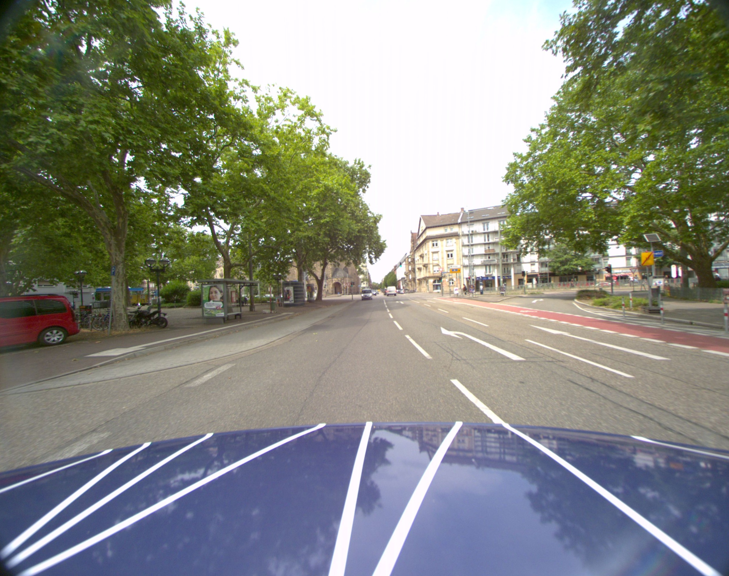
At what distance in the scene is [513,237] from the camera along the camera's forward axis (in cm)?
2688

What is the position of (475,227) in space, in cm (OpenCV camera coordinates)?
(2922, -1594, 6905)

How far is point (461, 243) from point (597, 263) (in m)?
30.2

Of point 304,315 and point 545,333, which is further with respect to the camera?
point 304,315

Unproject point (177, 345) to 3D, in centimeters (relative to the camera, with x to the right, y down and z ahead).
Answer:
(-625, 193, 901)

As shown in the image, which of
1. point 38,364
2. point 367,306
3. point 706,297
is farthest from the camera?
point 367,306

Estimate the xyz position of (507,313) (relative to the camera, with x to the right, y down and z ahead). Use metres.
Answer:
(8.01, 1.44, 14.70)

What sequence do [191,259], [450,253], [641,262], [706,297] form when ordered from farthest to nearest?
[450,253] > [191,259] > [706,297] > [641,262]

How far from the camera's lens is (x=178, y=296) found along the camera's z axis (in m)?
38.6

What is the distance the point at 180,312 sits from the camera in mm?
26870

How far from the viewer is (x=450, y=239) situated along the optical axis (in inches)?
2835

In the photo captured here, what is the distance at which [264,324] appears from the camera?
15479mm

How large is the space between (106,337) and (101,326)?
3385 millimetres

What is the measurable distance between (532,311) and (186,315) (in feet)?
86.4

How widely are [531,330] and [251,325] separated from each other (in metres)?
13.2

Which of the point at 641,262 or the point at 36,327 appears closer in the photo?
the point at 36,327

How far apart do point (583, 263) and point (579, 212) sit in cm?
4041

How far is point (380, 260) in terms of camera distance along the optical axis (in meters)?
47.3

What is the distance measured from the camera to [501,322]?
11417 millimetres

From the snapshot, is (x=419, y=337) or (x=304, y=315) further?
(x=304, y=315)

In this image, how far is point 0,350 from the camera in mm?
8373

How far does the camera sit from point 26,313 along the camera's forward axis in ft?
29.5

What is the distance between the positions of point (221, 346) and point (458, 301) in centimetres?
2264
